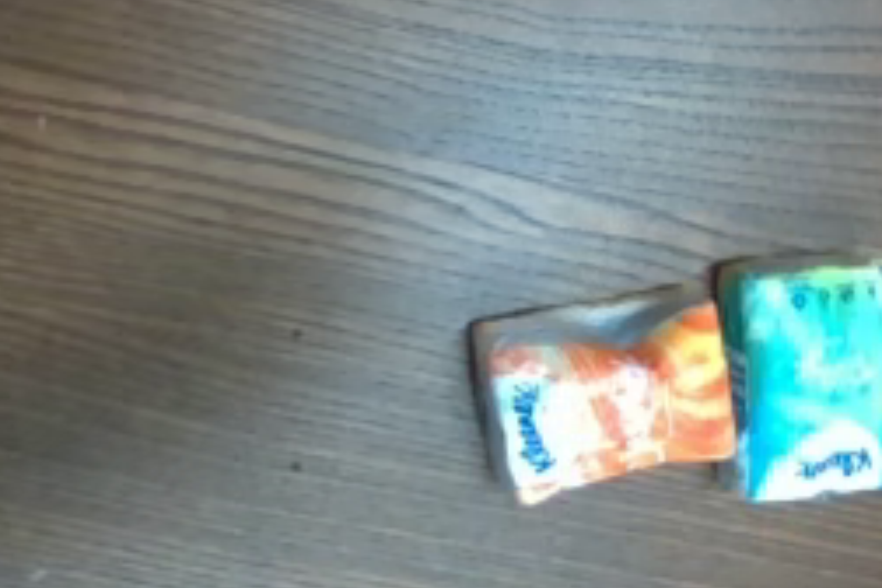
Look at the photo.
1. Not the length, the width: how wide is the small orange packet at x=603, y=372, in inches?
Just about 3.0 in.
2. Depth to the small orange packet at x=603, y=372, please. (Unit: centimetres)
That's 34.2 cm.
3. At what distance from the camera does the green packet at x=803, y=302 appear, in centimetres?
Depth: 34.9 cm.
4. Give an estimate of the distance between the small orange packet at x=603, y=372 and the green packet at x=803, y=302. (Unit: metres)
0.066 m
